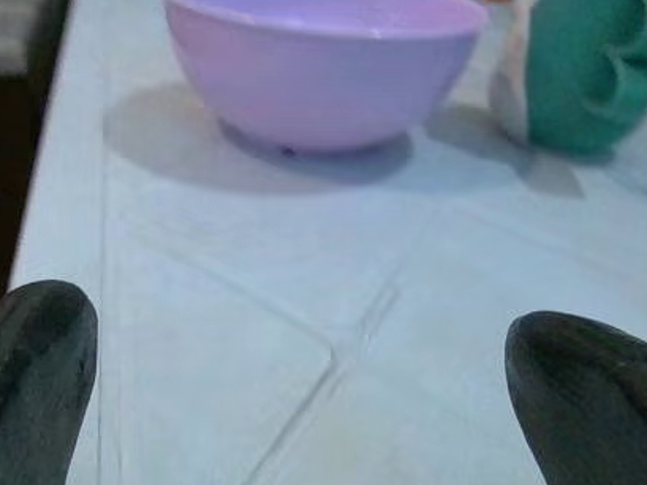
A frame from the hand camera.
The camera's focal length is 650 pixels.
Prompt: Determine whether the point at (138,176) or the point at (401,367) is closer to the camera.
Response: The point at (401,367)

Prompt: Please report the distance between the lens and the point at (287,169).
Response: 28.1 centimeters

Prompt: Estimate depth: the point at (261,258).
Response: 22.2 centimeters

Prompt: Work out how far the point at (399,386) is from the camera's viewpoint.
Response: 18.0 centimeters

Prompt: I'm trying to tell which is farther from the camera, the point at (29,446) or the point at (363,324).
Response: The point at (363,324)

